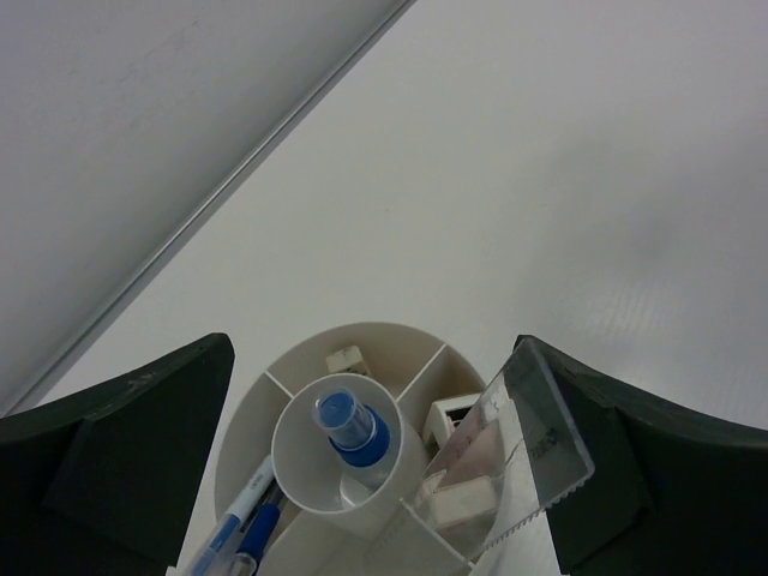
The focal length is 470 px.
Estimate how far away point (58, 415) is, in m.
0.085
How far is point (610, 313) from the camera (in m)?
0.332
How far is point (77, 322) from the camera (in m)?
0.496
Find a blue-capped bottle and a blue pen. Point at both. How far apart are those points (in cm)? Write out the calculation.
Blue-capped bottle: at (358, 432), depth ≈ 18.5 cm
Blue pen: at (249, 555), depth ≈ 21.2 cm
Gap across the image ≈ 8.2 cm
Depth gap = 21.2 - 18.5 = 2.7 cm
Straight-line distance = √(gap across the image² + depth gap²) = √(8.2² + 2.7²) = 8.6 cm
